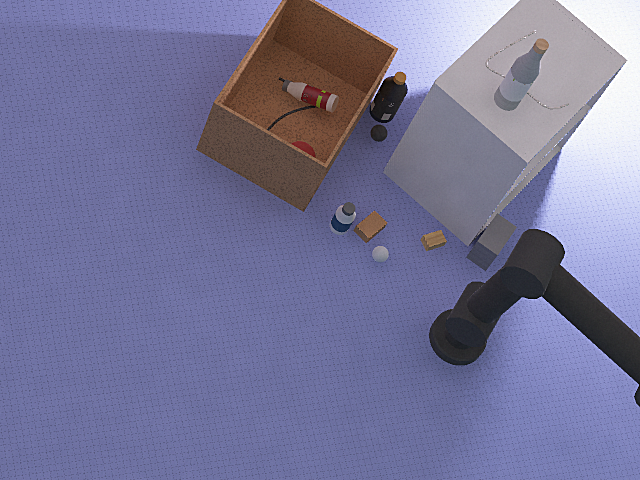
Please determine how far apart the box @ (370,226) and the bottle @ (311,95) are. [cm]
36 centimetres
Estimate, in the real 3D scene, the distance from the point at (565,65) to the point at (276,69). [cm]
74 centimetres
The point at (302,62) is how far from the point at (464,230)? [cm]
60 centimetres
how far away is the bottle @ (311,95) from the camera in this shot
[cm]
427 centimetres
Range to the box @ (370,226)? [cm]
418 centimetres
